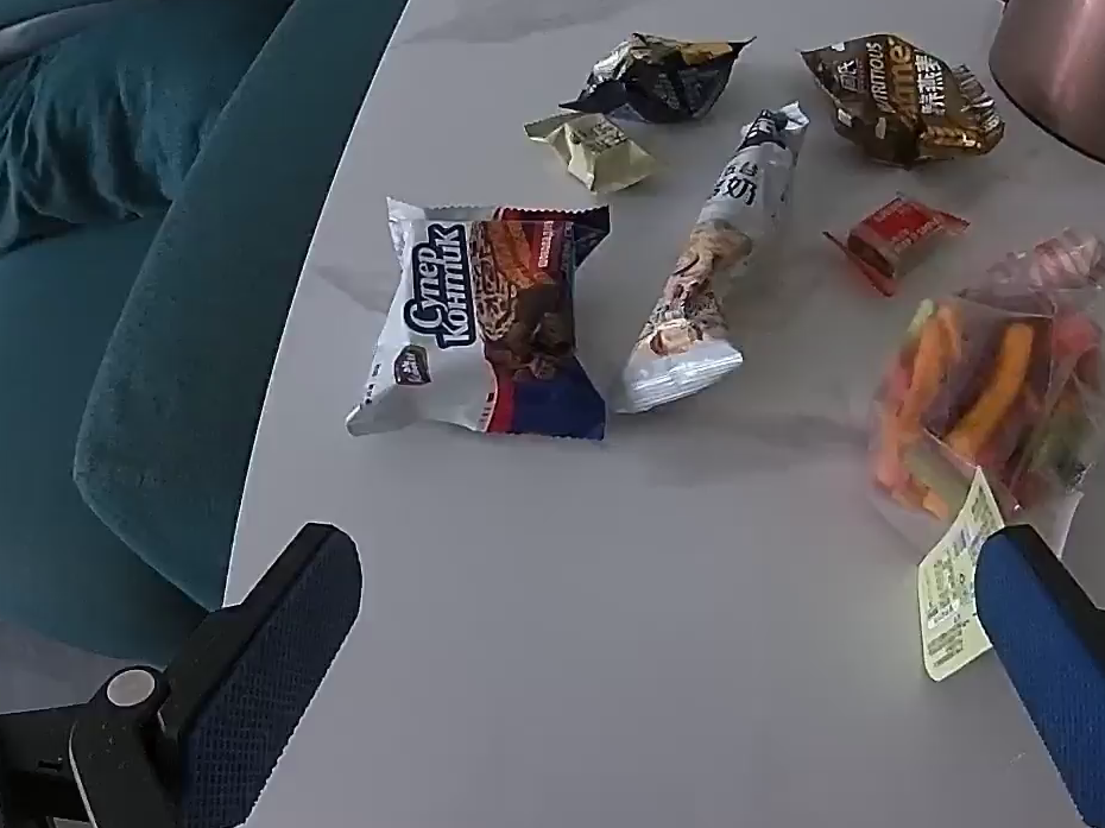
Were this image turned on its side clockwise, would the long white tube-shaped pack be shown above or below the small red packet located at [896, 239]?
above
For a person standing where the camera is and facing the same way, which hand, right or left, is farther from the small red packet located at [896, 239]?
left
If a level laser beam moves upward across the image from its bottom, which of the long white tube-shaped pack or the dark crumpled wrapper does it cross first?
the long white tube-shaped pack
